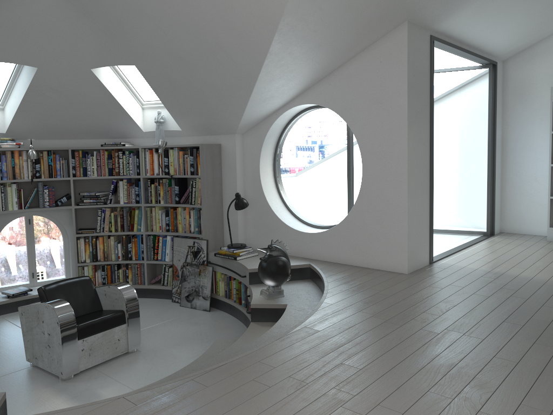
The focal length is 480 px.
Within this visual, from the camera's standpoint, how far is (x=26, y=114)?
19.3 ft

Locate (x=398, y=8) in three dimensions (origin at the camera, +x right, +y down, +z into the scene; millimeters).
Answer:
(1086, -1643, 4271)

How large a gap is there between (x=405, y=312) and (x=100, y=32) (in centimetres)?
399

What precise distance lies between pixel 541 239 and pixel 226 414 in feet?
18.5

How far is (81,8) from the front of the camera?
4646mm

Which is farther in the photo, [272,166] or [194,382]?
[272,166]

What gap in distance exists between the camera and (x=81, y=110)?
6.07 meters

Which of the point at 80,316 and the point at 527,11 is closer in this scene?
the point at 80,316

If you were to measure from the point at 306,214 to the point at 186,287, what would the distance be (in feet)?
65.2

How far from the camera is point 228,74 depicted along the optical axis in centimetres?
480

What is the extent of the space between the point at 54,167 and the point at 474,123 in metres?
25.3

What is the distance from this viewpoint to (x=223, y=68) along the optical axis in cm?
474

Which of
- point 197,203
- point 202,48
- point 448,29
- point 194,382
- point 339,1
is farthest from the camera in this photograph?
point 197,203

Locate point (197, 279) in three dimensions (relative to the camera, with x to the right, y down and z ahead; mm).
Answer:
(-991, 1076, 5996)

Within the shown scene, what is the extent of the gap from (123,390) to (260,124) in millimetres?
3329

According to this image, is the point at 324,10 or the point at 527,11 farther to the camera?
the point at 527,11

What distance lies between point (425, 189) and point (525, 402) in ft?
9.55

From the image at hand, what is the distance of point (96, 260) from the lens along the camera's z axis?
6.46 m

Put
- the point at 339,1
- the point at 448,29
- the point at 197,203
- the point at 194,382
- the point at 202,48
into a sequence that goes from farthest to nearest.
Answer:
the point at 197,203
the point at 448,29
the point at 202,48
the point at 339,1
the point at 194,382

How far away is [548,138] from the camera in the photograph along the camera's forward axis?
21.4 feet

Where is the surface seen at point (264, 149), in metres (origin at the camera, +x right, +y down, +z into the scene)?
(-0.14, -0.54, 5.96)

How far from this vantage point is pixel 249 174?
6087 millimetres

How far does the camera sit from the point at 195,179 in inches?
240
